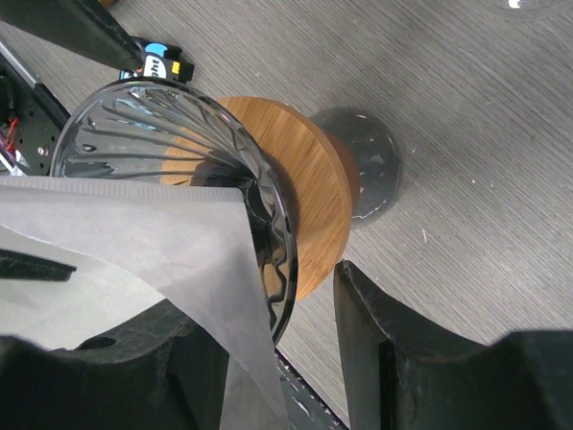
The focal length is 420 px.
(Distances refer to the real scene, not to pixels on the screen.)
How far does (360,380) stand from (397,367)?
0.114 ft

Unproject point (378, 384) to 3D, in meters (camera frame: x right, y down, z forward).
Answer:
(0.016, 0.030, 0.073)

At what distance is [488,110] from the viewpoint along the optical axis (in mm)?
263

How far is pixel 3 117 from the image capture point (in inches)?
17.96

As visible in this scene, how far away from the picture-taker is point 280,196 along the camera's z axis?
11.8 cm

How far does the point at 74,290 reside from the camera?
0.139 m

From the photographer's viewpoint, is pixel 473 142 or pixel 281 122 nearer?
pixel 281 122

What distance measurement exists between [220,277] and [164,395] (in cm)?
4.7

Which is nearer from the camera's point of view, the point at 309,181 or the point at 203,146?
the point at 203,146

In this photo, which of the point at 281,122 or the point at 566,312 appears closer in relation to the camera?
the point at 281,122

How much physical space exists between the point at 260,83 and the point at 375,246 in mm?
157

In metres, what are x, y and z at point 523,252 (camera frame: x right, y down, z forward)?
(0.158, 0.025, 0.272)

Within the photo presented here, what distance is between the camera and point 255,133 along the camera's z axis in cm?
18.1

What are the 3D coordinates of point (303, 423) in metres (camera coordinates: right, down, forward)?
(0.017, 0.198, 0.391)

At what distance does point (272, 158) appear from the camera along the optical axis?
18.0 centimetres

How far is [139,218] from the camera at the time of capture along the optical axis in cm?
12.0

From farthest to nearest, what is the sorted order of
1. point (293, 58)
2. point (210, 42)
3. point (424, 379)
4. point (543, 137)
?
point (210, 42) > point (293, 58) > point (543, 137) > point (424, 379)

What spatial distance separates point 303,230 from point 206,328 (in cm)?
9.2

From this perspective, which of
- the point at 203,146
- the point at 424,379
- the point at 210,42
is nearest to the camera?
the point at 424,379

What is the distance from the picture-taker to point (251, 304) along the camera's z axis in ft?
0.379

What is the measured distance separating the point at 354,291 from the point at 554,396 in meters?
0.076

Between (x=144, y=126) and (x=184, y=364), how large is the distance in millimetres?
101

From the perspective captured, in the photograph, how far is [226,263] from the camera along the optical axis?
11.5 cm
